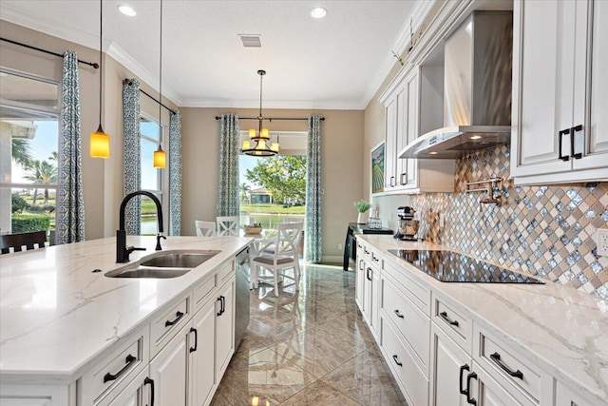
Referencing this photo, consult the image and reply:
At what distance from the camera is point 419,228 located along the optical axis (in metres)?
3.14

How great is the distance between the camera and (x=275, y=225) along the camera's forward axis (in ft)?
20.9

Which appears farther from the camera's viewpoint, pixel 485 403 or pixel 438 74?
pixel 438 74

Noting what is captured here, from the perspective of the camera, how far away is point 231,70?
178 inches

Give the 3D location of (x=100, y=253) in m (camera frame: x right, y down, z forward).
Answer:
(-1.35, 0.33, 1.99)

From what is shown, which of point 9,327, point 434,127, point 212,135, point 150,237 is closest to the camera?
point 9,327

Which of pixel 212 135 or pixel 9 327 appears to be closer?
pixel 9 327

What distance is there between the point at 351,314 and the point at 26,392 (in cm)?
305

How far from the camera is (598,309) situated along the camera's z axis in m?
1.08

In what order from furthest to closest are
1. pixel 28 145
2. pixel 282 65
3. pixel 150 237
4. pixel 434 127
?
1. pixel 282 65
2. pixel 28 145
3. pixel 150 237
4. pixel 434 127

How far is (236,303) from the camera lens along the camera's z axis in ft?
7.68

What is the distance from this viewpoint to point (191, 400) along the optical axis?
1413 mm

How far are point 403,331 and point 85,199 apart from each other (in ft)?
12.5

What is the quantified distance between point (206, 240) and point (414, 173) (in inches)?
75.7

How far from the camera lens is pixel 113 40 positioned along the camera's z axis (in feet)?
12.1

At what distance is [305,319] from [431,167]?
6.52 feet

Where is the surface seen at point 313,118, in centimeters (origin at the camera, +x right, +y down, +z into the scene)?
(19, -165, 588)

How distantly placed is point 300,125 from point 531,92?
501 centimetres

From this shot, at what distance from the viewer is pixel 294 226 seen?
4121 millimetres

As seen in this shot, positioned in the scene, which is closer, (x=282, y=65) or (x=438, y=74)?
(x=438, y=74)

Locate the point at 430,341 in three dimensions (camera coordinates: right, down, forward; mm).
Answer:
(617, 674, 1466)

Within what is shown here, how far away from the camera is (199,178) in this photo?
6.04 m

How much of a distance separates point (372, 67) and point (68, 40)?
384 cm
